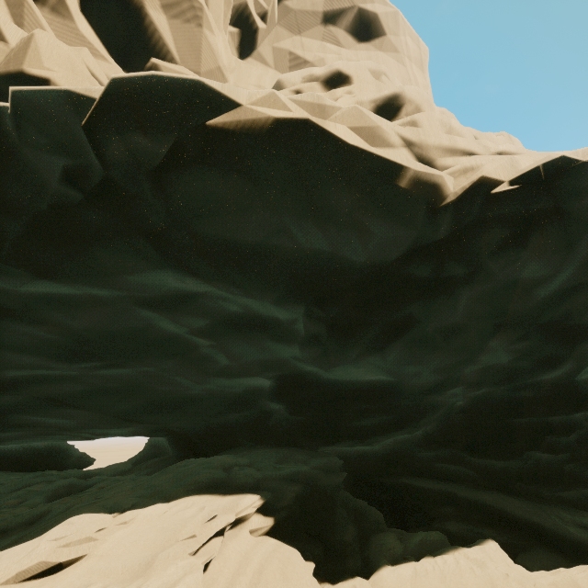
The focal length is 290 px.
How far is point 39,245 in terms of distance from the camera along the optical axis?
4.27 metres

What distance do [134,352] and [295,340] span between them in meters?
3.84

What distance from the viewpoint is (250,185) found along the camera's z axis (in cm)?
450

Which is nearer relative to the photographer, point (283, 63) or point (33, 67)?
point (33, 67)

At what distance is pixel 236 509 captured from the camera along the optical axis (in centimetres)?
520

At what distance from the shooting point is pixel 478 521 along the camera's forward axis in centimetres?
986

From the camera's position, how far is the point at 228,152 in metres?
4.11

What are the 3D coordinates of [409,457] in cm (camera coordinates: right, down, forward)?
(502, 714, 1280)

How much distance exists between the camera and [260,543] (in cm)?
503

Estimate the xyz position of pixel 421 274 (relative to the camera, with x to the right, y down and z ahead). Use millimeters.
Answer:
(2712, -421, 6266)

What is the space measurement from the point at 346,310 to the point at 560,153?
14.8 feet

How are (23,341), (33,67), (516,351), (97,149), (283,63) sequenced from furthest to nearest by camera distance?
1. (283,63)
2. (33,67)
3. (516,351)
4. (23,341)
5. (97,149)

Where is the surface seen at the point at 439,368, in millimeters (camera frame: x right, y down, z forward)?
(4230, 2175, 8539)

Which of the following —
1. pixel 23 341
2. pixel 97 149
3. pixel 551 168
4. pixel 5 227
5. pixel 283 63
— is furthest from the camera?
pixel 283 63

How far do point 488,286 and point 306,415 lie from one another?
21.4 feet

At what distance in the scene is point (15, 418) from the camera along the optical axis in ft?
25.7

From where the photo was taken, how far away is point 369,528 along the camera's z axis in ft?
23.5

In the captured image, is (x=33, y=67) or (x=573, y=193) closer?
(x=573, y=193)

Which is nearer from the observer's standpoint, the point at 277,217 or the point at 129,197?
the point at 129,197

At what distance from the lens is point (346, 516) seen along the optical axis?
6.96 meters

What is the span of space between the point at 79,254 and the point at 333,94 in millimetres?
6995

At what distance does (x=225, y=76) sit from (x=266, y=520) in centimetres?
1879

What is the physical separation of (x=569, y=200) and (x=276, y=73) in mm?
18585
